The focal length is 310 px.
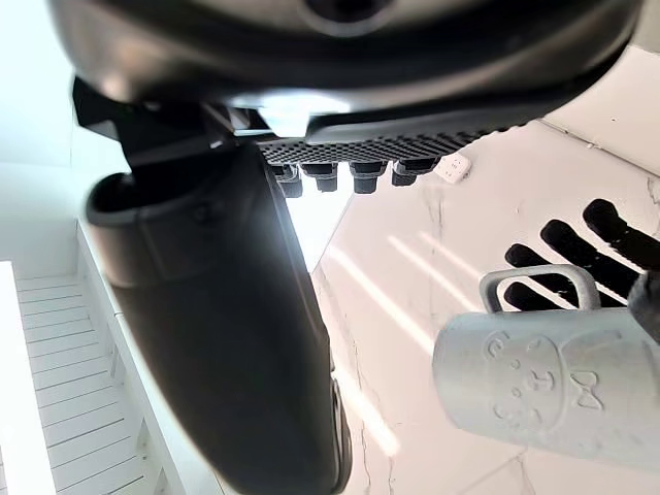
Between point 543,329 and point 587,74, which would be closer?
point 587,74

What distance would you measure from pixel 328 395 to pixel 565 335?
0.386ft

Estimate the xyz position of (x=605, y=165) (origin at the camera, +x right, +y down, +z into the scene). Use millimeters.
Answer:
(571, -182, 654)

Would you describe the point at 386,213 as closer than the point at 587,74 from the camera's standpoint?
No

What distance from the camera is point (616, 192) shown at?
643mm

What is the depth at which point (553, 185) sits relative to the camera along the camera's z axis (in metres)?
0.72

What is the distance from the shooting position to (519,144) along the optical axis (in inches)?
30.21

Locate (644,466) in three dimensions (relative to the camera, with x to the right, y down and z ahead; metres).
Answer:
(0.118, 0.082, 0.115)

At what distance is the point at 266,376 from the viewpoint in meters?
0.06

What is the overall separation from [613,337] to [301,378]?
0.13 m

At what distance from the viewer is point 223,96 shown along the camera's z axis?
47mm

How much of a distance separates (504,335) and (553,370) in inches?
1.00

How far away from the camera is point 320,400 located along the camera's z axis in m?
0.07

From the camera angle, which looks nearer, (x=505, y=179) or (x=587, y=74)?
(x=587, y=74)

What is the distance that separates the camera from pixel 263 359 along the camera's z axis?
0.06 m

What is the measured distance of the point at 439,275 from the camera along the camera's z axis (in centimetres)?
90.9

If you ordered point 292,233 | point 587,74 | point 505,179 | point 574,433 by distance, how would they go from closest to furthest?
point 587,74
point 292,233
point 574,433
point 505,179

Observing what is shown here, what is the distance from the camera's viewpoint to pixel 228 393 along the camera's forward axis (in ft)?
0.20

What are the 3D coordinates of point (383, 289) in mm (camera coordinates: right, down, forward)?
(161, 127, 1052)

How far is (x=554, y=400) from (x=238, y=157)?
0.16 metres

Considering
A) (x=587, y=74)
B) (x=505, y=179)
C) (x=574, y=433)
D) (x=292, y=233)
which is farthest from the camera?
(x=505, y=179)

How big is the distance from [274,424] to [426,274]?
92.0cm

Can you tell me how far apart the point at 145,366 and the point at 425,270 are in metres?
0.94
